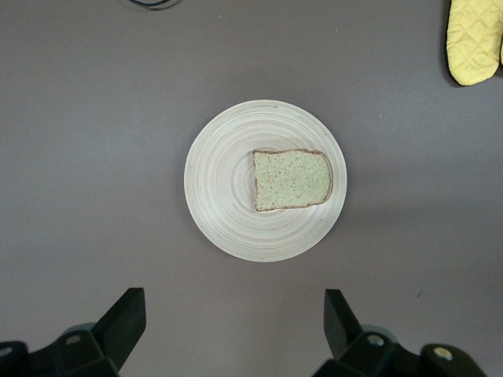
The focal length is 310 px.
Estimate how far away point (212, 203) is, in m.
0.592
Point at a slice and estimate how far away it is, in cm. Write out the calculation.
Location: (292, 177)
Edge pixels: (255, 181), (331, 177)
Apparent size = sqrt((331 - 255)^2 + (181 - 177)^2) = 76 px
True size: about 14.1 cm
Distance = focal length * true size / apparent size = 310 * 14.1 / 76 = 57.5 cm
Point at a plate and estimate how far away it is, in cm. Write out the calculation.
Location: (218, 180)
Edge pixels: (208, 124), (322, 237)
Apparent size = sqrt((322 - 208)^2 + (237 - 124)^2) = 161 px
True size: about 30.4 cm
Distance = focal length * true size / apparent size = 310 * 30.4 / 161 = 58.5 cm
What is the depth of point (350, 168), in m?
0.604
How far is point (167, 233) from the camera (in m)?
0.616
